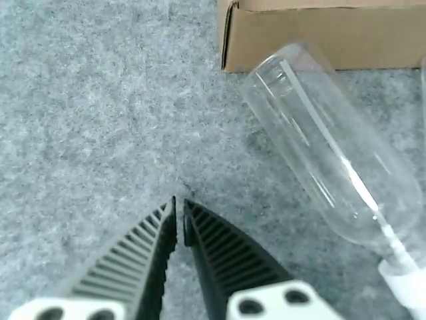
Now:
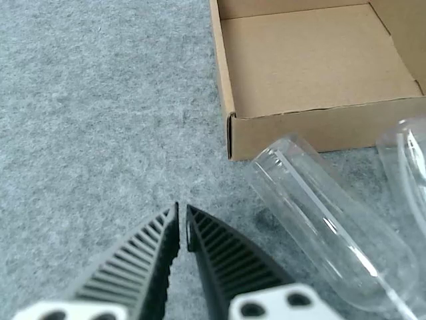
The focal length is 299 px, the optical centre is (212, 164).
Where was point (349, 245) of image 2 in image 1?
[348, 175]
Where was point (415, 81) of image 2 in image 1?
out of view
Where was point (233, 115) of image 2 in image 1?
[236, 4]
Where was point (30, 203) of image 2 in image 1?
out of view
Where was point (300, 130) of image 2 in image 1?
[314, 35]
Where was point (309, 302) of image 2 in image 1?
on the gripper
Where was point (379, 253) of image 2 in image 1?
[380, 185]
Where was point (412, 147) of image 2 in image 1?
out of view
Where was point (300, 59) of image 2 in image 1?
out of view
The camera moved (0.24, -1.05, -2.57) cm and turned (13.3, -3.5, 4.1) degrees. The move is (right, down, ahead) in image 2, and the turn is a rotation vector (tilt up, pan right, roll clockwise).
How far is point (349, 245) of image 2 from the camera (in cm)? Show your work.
In image 1: (348, 175)
Lens distortion: small
Corrected for the turn = (348, 175) rotated by (-13.3, 3.5, -4.1) degrees = (379, 237)
Shift in x = 379 - 349 = 30 px
Pixels from centre = 379 - 212 = 167 px
Depth = (focal length * move right - pixels from centre * move ahead) / shift = (299 * 0.24 - 167 * (-2.57)) / 30 = (71.76 - (-429.19)) / 30 = 500.95 / 30 = 16.7 cm
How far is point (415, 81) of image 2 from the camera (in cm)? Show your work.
In image 1: out of view, so can't triangulate
Depth by eye ≈ 23.3 cm
